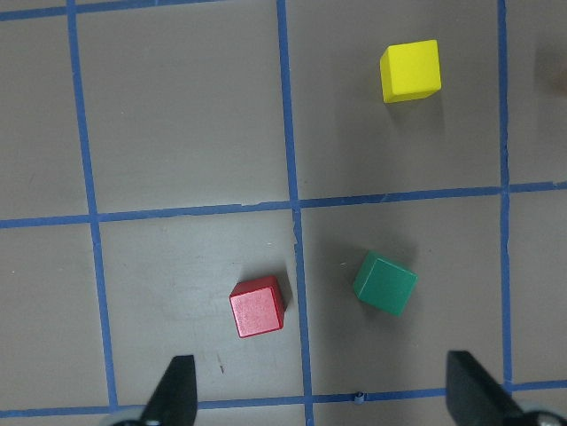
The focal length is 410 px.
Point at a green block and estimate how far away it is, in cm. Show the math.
Position in the image: (384, 284)
Edge pixels: (358, 271), (408, 296)
Size in the image = √((408 − 358)² + (296 − 271)²) = 56 px
Real size ≈ 6.1 cm
Distance from the camera = focal length × real size ÷ size in the image = 410 × 6.1 ÷ 56 = 44.7 cm
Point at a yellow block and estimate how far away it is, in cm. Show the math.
Position in the image: (410, 73)
Edge pixels: (381, 75), (439, 67)
Size in the image = √((439 − 381)² + (75 − 67)²) = 59 px
Real size ≈ 6.0 cm
Distance from the camera = focal length × real size ÷ size in the image = 410 × 6.0 ÷ 59 = 41.7 cm
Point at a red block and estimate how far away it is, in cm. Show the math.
Position in the image: (257, 302)
Edge pixels: (251, 280), (263, 332)
Size in the image = √((263 − 251)² + (332 − 280)²) = 53 px
Real size ≈ 6.0 cm
Distance from the camera = focal length × real size ÷ size in the image = 410 × 6.0 ÷ 53 = 46.4 cm
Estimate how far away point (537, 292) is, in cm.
49.3
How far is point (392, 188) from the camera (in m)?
0.48
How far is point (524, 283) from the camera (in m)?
0.49
